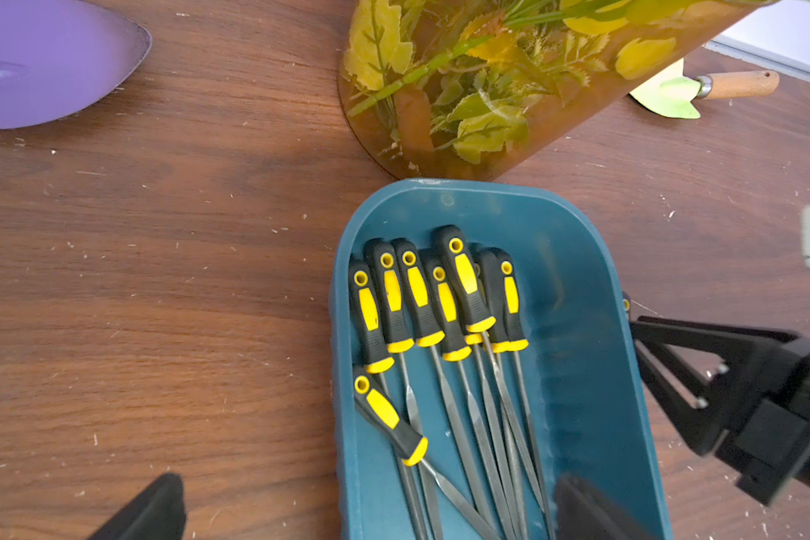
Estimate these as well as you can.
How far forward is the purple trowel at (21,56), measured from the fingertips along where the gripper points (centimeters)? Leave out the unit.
16.4
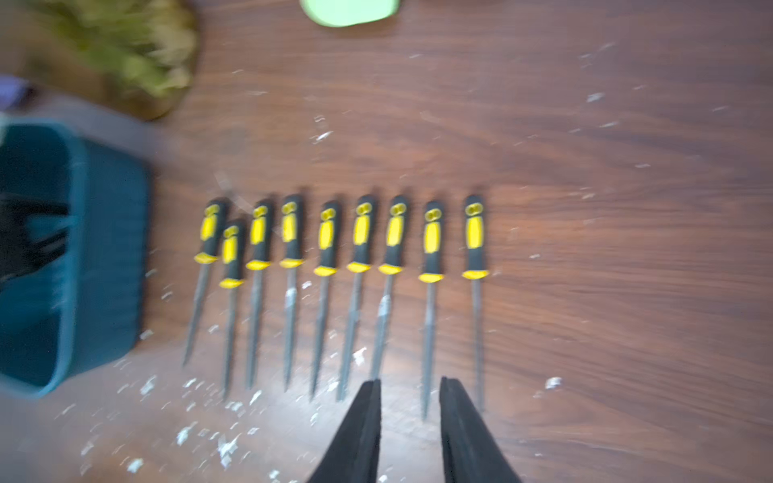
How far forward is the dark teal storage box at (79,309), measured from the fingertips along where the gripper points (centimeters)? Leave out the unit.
14.3
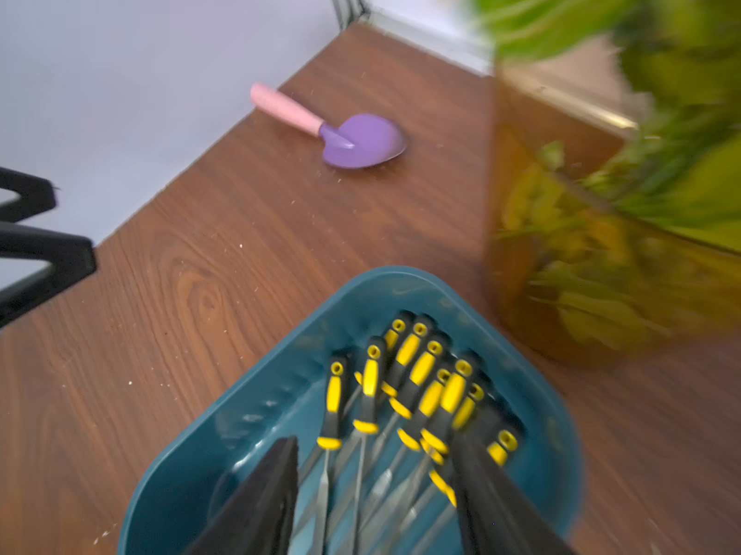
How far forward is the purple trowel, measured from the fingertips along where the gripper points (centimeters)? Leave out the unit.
32.5
